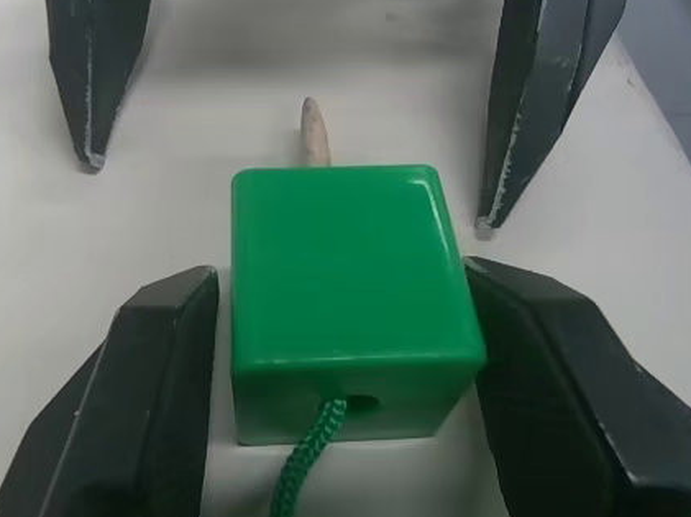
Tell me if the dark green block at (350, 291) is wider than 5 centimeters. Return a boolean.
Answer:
False
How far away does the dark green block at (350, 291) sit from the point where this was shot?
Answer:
The dark green block at (350, 291) sits about 80 millimeters away.
